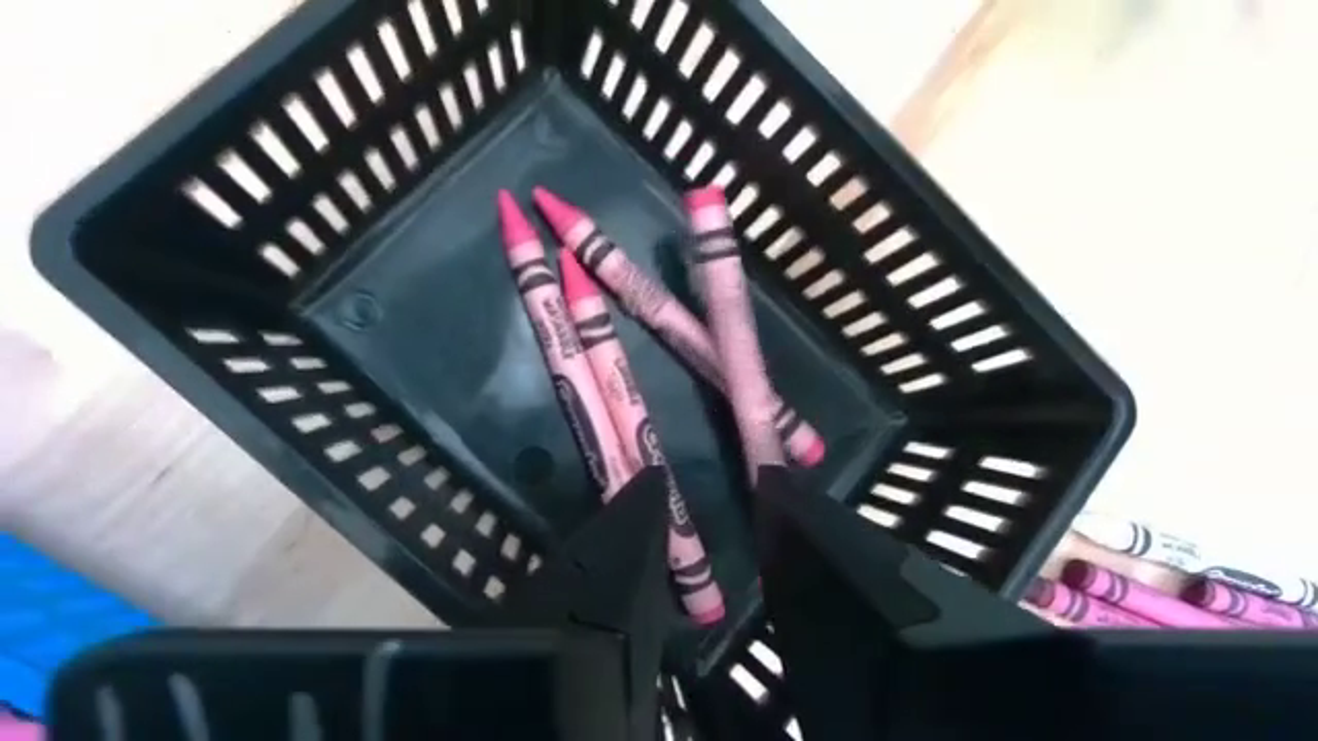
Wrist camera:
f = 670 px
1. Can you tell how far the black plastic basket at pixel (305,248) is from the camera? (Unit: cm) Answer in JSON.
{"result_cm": 13.7}
